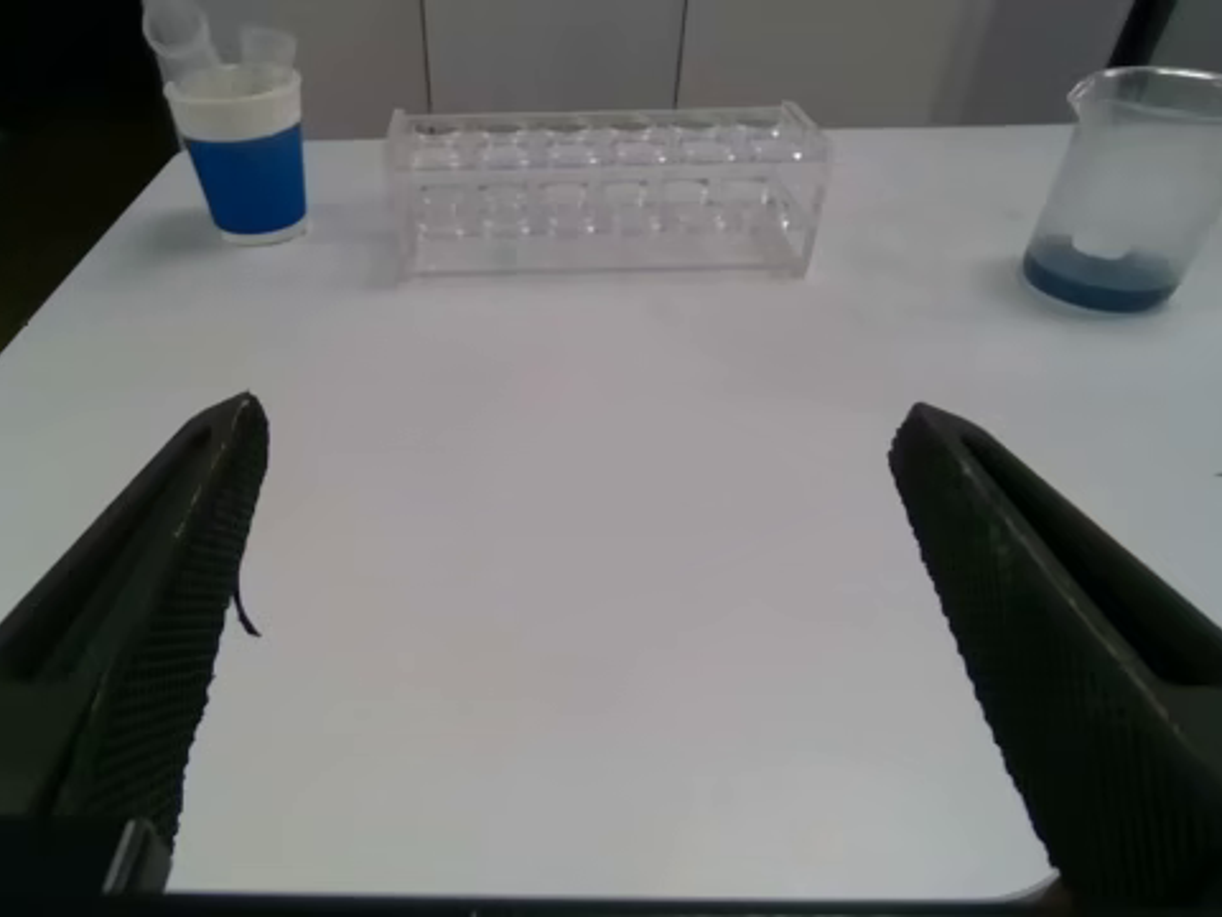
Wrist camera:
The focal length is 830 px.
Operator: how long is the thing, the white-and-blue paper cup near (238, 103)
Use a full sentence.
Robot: Lengthwise, the white-and-blue paper cup near (238, 103) comes in at around 10.0 cm.
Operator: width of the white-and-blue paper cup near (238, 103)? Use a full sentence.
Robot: The breadth of the white-and-blue paper cup near (238, 103) is about 6.3 cm.
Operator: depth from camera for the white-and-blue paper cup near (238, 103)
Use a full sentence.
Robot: Seen from the camera, the white-and-blue paper cup near (238, 103) lies at a depth of 45.4 cm.
